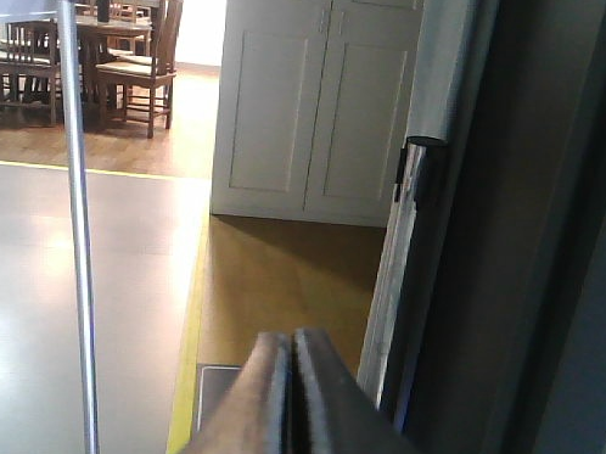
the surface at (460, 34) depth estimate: 103.4cm
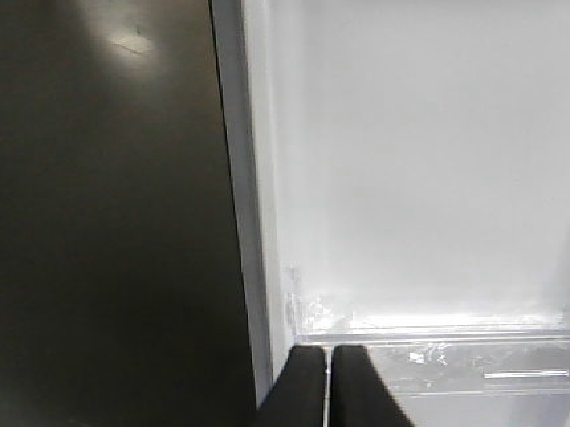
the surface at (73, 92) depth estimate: 235.6cm
